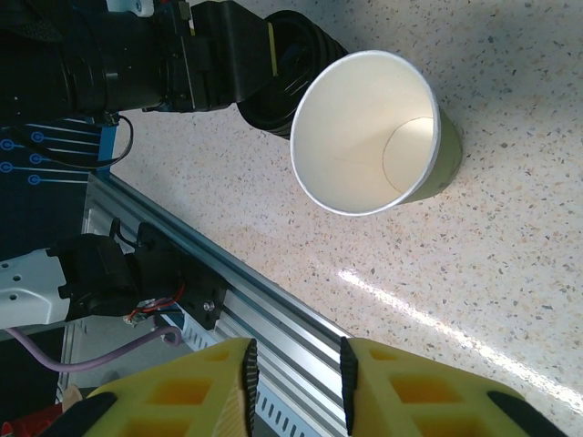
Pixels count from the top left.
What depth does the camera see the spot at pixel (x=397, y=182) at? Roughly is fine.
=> about 11 in
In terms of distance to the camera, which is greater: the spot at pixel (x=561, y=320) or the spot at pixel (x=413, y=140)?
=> the spot at pixel (x=413, y=140)
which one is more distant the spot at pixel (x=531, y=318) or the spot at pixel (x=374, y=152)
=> the spot at pixel (x=374, y=152)
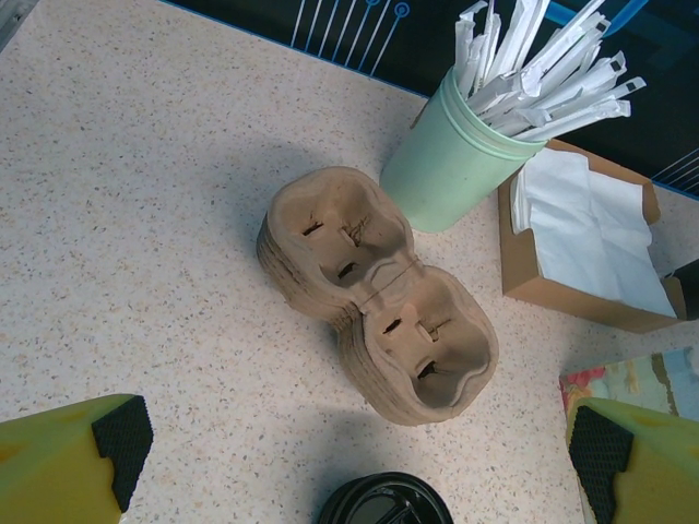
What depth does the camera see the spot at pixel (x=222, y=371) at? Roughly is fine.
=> about 14 in
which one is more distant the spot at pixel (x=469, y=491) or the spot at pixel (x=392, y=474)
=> the spot at pixel (x=469, y=491)
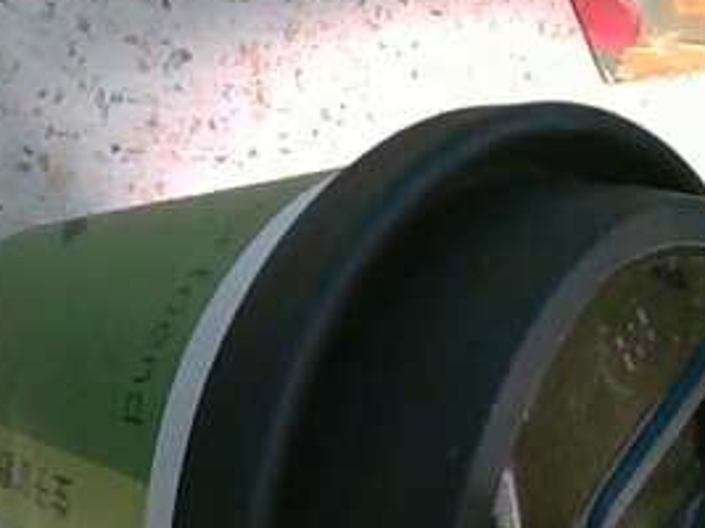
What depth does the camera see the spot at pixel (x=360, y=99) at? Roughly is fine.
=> about 10 in
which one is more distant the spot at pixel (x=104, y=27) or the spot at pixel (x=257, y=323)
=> the spot at pixel (x=104, y=27)
